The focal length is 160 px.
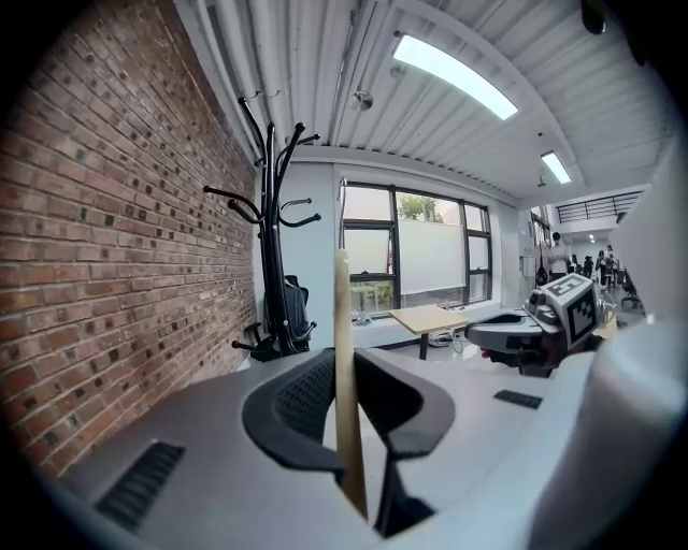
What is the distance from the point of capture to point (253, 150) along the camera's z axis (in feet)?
4.590

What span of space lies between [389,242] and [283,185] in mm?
1818

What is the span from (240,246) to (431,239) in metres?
2.964

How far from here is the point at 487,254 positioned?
10.130ft

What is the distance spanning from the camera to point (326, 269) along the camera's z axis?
2093mm

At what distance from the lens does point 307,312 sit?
6.801 feet

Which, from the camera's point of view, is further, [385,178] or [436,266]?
[436,266]

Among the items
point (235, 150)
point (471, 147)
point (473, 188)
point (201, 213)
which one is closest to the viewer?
point (201, 213)

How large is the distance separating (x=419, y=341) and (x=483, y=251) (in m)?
2.641

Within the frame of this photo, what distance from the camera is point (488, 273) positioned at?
310.7 centimetres

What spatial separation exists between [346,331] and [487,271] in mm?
4510

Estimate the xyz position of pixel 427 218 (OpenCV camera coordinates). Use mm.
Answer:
(1523, -1017, 2691)

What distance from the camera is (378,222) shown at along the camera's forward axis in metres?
2.504

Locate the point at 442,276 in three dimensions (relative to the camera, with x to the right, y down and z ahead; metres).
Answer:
(1.871, 0.049, 2.810)

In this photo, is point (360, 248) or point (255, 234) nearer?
point (255, 234)

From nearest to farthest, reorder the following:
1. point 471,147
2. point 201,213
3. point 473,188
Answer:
1. point 201,213
2. point 471,147
3. point 473,188

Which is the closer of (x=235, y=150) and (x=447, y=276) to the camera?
(x=235, y=150)

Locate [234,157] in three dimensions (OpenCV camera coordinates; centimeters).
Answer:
(-102.3, -109.8, 115.5)

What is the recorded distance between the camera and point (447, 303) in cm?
287.9

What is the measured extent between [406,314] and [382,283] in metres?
0.988

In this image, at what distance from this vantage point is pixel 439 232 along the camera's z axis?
2756 mm

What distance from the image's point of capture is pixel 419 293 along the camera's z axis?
273.6 centimetres

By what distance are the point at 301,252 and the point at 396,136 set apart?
1.994 metres
